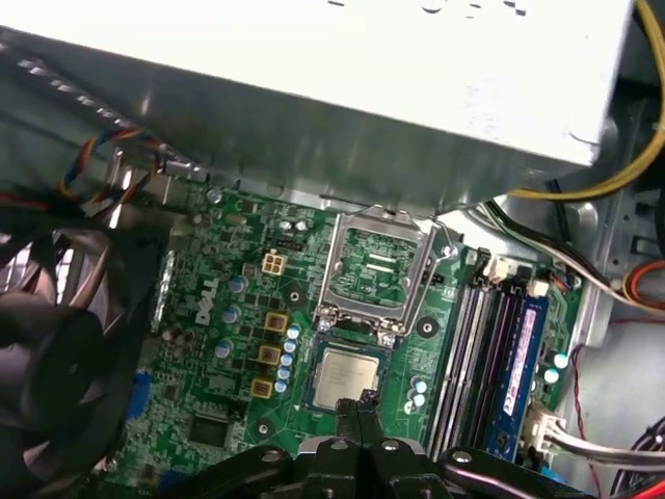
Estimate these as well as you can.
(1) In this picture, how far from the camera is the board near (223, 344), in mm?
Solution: I'd estimate 218 mm.
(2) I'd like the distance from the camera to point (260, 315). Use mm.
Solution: 226 mm.
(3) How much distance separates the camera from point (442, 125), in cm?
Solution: Roughly 8.5 cm.
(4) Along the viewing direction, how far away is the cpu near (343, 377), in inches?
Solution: Approximately 8.7 in.
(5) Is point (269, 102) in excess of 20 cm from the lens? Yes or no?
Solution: no
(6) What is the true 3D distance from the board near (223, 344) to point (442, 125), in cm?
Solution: I'd say 17.2 cm.
